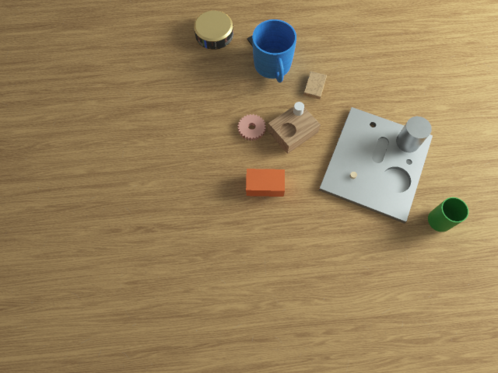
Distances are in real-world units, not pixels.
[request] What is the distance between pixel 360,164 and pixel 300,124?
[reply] 5.5 in.
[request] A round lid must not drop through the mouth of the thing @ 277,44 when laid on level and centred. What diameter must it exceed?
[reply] 3.2 in.
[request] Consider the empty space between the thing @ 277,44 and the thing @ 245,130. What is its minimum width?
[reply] 3.2 in.
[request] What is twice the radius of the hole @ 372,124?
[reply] 0.5 in.
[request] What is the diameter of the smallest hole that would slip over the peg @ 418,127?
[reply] 1.8 in.
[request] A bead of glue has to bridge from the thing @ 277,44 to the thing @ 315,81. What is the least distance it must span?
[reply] 1.7 in.
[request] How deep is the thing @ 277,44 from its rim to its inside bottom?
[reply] 3.2 in.
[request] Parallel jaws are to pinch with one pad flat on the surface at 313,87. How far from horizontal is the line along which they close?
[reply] 90°.
